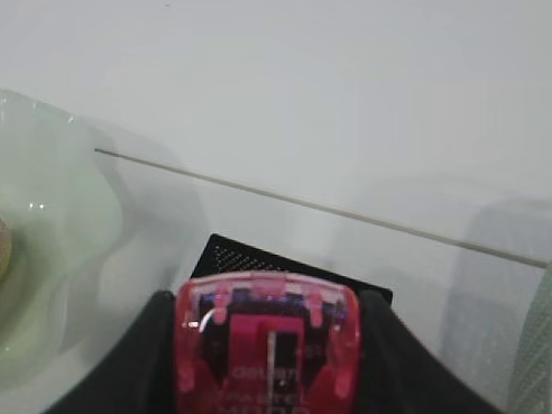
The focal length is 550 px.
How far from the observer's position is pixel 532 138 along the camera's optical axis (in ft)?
1.232

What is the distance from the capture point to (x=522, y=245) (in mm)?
330

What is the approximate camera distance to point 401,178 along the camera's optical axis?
36.0 centimetres

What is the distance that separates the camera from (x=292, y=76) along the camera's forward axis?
1.361 feet

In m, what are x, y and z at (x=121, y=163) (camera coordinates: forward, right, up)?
(0.372, -0.105, 0.030)

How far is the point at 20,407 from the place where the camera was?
28.2 cm

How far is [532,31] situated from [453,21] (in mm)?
60

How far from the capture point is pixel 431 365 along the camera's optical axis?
0.088m

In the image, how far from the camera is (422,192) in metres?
0.353

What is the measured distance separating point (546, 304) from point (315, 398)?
159 mm

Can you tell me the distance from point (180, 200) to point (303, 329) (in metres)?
0.262

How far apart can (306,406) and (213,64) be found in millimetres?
357

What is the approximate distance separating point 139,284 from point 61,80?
0.193m

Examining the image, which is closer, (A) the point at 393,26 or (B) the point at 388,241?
(B) the point at 388,241

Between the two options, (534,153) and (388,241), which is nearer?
(388,241)

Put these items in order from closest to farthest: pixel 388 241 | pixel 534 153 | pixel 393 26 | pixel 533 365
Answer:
pixel 533 365
pixel 388 241
pixel 534 153
pixel 393 26

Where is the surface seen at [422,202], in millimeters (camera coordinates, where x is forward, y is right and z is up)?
(349, 92, 3)

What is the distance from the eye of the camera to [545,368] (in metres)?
0.203

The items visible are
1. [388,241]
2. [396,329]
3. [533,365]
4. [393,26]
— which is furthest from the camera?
[393,26]

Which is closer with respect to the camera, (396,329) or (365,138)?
(396,329)

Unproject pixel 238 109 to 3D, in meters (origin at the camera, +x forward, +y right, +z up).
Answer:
(0.397, -0.027, 0.071)

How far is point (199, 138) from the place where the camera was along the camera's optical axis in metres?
0.382

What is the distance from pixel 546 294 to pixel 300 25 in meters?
0.298
